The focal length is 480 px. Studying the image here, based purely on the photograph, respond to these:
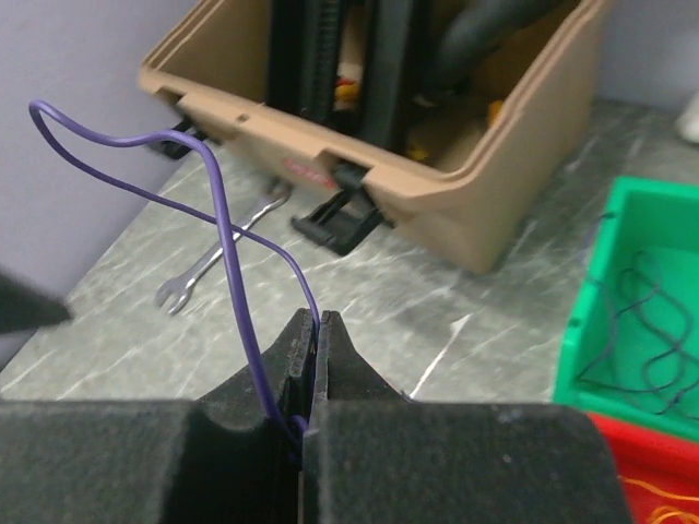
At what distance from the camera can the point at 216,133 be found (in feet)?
1.681

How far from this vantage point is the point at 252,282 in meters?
0.554

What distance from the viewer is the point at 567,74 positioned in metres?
0.355

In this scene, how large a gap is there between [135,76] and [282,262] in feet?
1.189

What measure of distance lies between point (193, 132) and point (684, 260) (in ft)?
1.574

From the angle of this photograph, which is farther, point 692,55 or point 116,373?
point 116,373

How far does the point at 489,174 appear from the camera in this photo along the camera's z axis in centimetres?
30.9

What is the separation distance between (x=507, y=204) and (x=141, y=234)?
1.700ft

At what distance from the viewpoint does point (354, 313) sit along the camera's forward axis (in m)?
0.485

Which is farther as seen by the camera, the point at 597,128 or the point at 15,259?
the point at 15,259

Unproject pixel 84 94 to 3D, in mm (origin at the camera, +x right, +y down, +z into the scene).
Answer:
(-356, -225, 621)

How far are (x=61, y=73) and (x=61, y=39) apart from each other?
0.041 metres

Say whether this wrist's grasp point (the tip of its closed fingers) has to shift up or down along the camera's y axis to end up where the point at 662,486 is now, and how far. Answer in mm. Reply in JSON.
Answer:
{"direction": "down", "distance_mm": 127}

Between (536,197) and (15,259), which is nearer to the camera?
(536,197)

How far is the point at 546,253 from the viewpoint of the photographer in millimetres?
438

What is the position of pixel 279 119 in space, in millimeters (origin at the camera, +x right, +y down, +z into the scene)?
(-59, -120, 397)

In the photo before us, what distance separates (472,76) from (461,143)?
2.73 inches

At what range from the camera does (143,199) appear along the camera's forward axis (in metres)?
0.747

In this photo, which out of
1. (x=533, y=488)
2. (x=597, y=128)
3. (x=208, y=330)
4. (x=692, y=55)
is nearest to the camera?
(x=533, y=488)

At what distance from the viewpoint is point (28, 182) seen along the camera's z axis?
61.8 centimetres

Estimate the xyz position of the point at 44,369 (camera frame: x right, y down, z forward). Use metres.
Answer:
(-0.412, 0.145, 0.623)

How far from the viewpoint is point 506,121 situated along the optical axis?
1.005 feet

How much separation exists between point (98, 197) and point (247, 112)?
39.5 centimetres

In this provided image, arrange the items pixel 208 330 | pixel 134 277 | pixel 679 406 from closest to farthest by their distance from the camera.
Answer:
pixel 679 406 → pixel 208 330 → pixel 134 277

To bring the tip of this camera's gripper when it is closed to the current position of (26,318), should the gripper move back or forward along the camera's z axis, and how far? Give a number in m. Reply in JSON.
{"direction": "forward", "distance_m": 0.091}

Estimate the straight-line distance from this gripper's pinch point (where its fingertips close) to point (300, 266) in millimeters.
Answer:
392

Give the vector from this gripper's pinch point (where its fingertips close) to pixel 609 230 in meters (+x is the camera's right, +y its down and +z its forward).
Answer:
(0.198, -0.040, 0.196)
